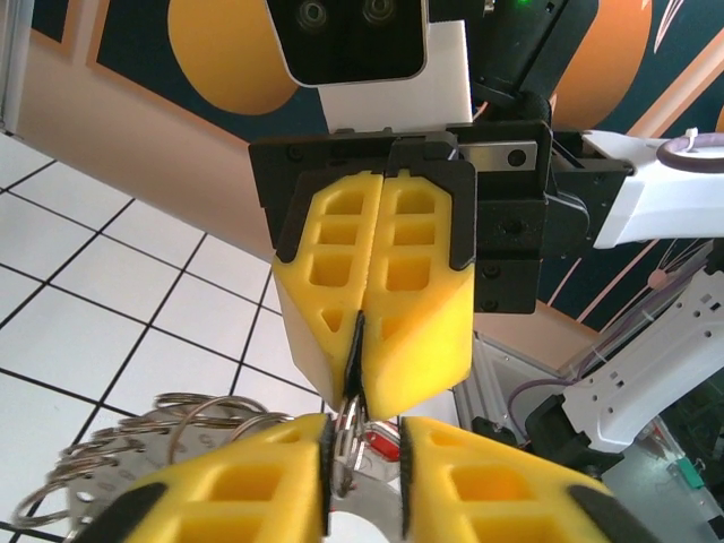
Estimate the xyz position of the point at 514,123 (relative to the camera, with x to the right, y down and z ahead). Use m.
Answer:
(0.052, -0.050, 0.149)

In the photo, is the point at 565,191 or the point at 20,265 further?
the point at 20,265

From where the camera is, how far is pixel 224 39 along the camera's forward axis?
0.558 metres

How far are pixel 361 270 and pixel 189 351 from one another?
1.288 ft

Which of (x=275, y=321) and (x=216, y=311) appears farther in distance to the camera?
(x=275, y=321)

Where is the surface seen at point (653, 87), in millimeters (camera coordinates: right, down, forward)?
(385, -245, 581)

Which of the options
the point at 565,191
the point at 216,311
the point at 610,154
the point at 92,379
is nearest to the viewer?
the point at 565,191

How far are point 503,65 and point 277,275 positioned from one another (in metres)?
0.152

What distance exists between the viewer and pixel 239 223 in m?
0.691

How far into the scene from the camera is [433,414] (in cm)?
58.2

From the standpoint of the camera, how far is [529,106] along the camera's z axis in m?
0.214

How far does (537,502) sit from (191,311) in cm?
48.2

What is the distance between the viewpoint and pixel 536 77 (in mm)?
209

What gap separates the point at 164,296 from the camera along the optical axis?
488 mm

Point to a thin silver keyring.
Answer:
(353, 421)

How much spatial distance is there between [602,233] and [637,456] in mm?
706

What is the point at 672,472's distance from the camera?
79.8 cm

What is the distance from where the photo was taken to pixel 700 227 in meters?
0.279
